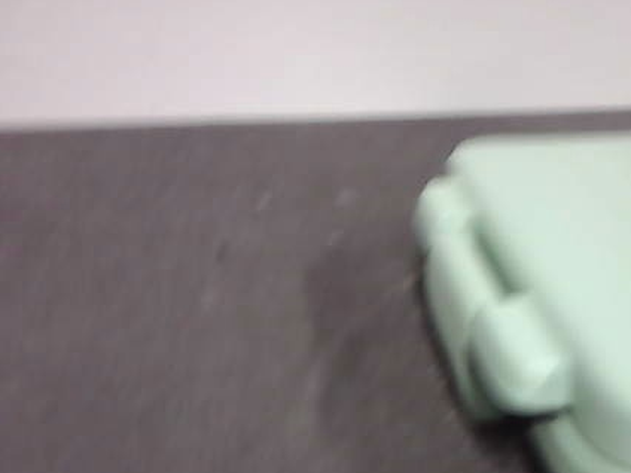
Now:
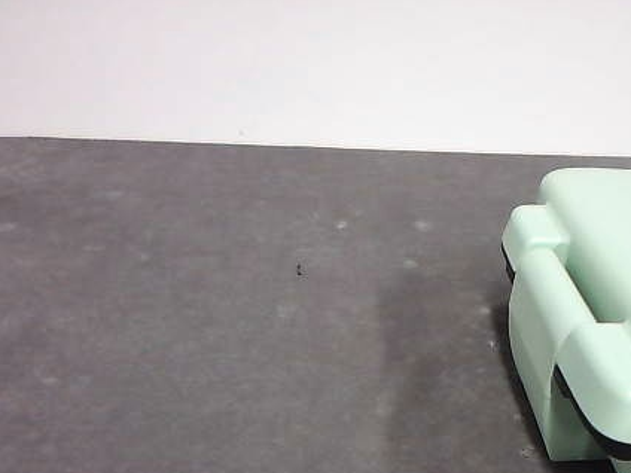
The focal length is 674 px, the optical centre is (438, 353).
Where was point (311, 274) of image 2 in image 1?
[236, 256]
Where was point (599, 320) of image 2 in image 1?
[507, 291]
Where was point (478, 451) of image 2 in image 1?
[405, 420]
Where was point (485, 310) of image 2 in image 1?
[408, 281]
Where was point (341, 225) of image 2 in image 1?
[262, 203]
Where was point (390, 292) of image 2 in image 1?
[316, 270]
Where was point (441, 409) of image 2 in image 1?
[369, 383]
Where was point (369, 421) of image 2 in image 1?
[301, 399]
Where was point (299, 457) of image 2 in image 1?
[235, 438]
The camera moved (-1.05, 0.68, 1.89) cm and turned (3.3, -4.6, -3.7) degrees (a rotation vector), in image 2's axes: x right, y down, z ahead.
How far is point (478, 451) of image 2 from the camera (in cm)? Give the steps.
Match in image 1: (405, 420)
Lens distortion: small
Without the rotation = (405, 420) rotated by (-3.3, 4.6, 3.7) degrees = (454, 459)
Parallax in x = 454 - 478 = -24 px
Pixels from centre = 454 - 438 = 16 px
Depth = (focal length · move right - pixels from centre · move ahead) / parallax = (674 · (-1.05) - 16 · 1.89) / (-24) = (-707.7 - 30.24) / (-24) = -737.94 / (-24) = 30.7 cm
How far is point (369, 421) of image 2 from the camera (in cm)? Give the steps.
Match in image 1: (301, 399)
Lens distortion: small
Without the rotation = (301, 399) rotated by (-3.3, 4.6, 3.7) degrees = (352, 430)
Parallax in x = 352 - 369 = -17 px
Pixels from centre = 352 - 438 = -86 px
Depth = (focal length · move right - pixels from centre · move ahead) / parallax = (674 · (-1.05) - (-86) · 1.89) / (-17) = (-707.7 - (-162.54)) / (-17) = -545.16 / (-17) = 32.1 cm
